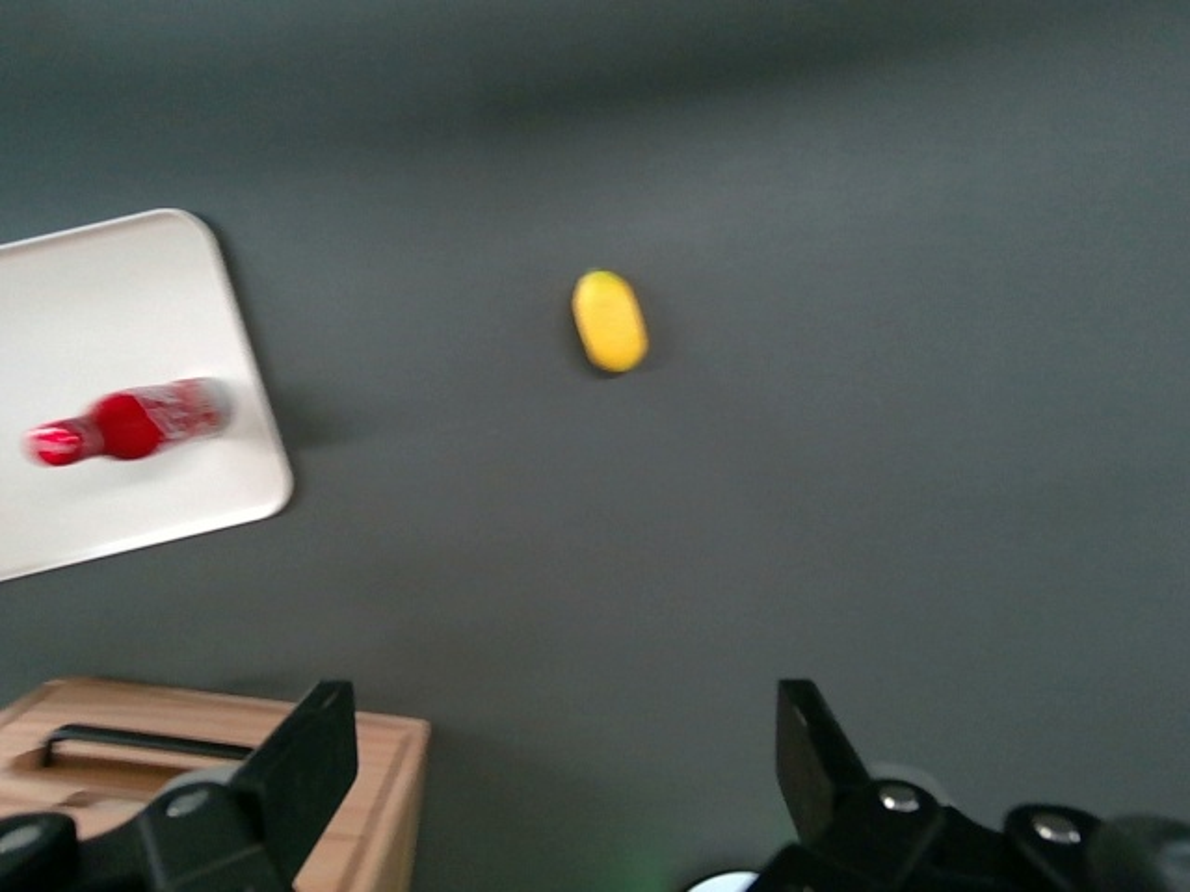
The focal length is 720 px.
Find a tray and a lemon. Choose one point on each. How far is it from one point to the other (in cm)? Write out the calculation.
Tray: pixel (131, 298), depth ≈ 58.5 cm
Lemon: pixel (610, 320), depth ≈ 56.9 cm
Offset across the image ≈ 39.6 cm
Depth offset = 58.5 − 56.9 = 1.6 cm
Distance = √(offset across the image² + depth offset²) = √(39.6² + 1.6²) = 39.6 cm
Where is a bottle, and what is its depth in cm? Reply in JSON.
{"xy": [123, 422], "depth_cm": 47.6}
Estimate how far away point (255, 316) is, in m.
0.597
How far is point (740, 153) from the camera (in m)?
0.602
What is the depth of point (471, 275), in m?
0.603
